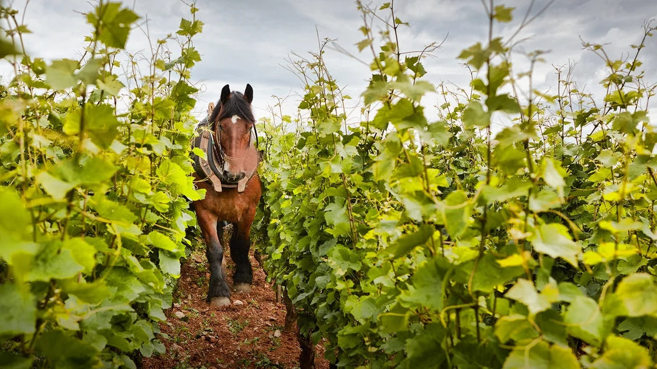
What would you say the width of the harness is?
Best guess: 0.61 metres.
